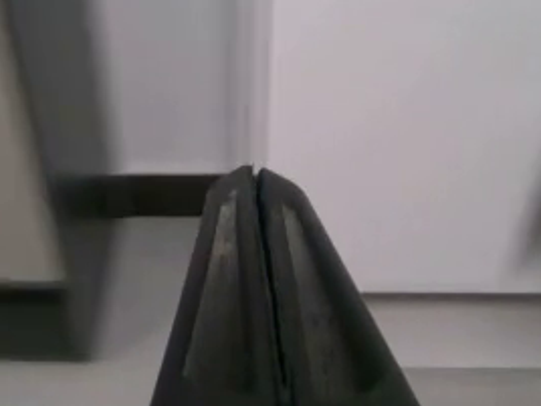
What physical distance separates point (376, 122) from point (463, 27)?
0.326ft

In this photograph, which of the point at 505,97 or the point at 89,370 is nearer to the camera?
the point at 505,97

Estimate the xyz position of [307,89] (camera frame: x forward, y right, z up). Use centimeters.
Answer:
(53.8, 2.8, 9.1)

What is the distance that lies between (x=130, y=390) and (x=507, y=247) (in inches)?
17.22

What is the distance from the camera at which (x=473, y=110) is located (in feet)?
1.84

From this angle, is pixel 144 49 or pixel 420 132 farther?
pixel 144 49

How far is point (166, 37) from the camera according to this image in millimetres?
806

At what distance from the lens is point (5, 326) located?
781mm

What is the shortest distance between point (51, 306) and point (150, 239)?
0.18 m

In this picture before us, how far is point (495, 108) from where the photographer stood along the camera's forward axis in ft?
1.84

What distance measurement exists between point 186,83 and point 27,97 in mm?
331

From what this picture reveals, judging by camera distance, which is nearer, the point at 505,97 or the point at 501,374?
the point at 505,97

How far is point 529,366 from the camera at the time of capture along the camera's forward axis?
792mm

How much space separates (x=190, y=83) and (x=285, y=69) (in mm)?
351

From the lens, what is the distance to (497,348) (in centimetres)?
79.5

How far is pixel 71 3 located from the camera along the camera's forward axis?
0.68 metres

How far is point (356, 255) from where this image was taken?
66.6 centimetres

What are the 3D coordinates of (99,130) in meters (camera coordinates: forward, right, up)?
(0.826, -0.219, 0.093)

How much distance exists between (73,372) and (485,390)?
1.580 ft

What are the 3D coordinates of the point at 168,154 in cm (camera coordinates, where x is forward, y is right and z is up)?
(92.6, -14.6, 6.8)

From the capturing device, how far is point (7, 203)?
59.7 centimetres
